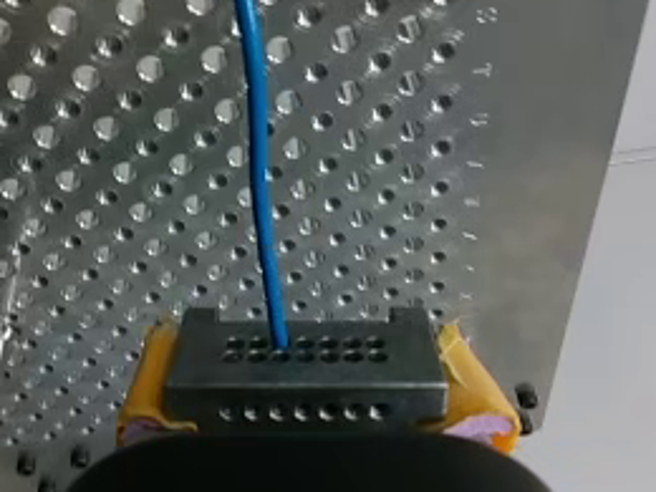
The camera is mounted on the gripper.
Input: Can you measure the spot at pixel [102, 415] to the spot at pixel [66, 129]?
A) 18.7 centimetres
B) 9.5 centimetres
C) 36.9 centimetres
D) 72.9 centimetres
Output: A
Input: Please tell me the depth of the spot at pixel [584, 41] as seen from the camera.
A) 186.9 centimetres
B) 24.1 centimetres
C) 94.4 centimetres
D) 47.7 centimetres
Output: B
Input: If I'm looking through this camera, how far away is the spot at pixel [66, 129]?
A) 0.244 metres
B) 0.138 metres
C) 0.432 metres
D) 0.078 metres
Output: A
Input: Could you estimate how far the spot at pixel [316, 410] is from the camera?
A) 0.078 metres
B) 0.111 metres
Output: B
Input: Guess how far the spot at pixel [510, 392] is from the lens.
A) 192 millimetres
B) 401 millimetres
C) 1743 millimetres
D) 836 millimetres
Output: B
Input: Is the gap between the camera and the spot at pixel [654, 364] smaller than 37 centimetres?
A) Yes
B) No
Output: B
